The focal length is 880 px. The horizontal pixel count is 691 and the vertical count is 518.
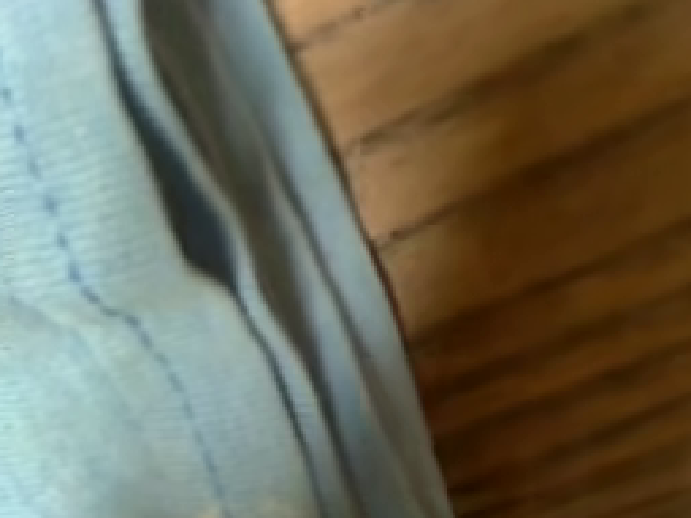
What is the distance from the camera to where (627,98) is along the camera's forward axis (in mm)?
83

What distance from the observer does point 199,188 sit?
0.264 ft

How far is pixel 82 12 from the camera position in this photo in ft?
0.25

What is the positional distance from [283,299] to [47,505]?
0.108 feet

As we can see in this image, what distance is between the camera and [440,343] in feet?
0.29

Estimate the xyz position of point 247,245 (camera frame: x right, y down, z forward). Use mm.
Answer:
(-9, -1, 83)

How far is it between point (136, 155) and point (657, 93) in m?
0.05

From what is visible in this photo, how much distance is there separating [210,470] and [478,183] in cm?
3.9

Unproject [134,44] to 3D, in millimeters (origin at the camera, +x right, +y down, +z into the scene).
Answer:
(-18, -18, 78)

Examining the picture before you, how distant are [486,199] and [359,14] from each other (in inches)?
0.83

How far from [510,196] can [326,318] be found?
0.84 inches

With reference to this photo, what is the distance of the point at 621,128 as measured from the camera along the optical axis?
0.274ft

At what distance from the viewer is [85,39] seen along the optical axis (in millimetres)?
78

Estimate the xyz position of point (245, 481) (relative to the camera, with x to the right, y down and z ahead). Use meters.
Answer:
(-0.010, 0.022, 0.087)

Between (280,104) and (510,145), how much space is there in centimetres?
2.2

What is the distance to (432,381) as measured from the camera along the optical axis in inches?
3.51

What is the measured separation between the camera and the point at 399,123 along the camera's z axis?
0.278 ft

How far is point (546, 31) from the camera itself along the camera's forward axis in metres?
0.08
